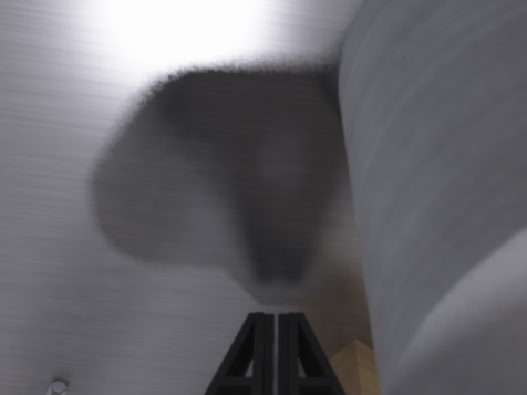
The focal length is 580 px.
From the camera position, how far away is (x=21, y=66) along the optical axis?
11.2cm

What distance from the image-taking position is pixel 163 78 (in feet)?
0.365

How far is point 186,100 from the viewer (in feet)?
0.374

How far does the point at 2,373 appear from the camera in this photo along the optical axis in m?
0.164

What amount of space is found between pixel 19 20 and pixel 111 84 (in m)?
0.019

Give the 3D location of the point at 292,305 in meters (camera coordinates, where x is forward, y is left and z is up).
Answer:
(0.144, -0.007, -0.027)

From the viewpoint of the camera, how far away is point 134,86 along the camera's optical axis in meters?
0.113

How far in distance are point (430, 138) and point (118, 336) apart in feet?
0.388

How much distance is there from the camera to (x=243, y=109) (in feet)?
0.375

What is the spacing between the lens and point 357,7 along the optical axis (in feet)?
0.334

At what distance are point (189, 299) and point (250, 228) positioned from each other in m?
0.027

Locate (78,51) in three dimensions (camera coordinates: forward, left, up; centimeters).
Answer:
(10.9, 3.4, 2.7)

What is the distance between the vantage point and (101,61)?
0.110m

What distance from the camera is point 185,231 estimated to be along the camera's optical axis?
0.435 feet

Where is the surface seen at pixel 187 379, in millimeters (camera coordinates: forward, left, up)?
(163, 21, -51)
